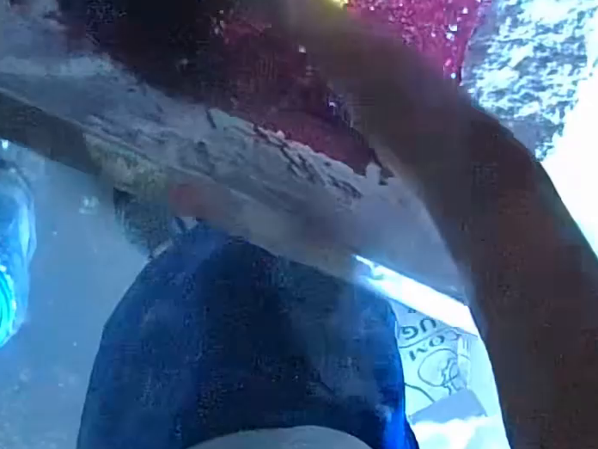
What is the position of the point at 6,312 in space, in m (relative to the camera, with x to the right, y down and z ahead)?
(-0.524, 0.171, 0.849)

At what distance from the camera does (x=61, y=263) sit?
114.6cm

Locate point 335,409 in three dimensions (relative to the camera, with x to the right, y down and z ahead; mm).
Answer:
(44, 182, 505)

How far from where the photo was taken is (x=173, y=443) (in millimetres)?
470

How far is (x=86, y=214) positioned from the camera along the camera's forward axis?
3.656 ft

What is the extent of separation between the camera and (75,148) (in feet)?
0.949

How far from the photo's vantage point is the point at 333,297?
62.4cm

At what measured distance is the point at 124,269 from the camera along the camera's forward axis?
3.959 feet

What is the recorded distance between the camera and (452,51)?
60.7 centimetres

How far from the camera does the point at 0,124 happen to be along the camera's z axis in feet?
0.887

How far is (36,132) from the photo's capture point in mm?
283

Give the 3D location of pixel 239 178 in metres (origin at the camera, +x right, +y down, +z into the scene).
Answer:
(-0.041, -0.032, 0.363)
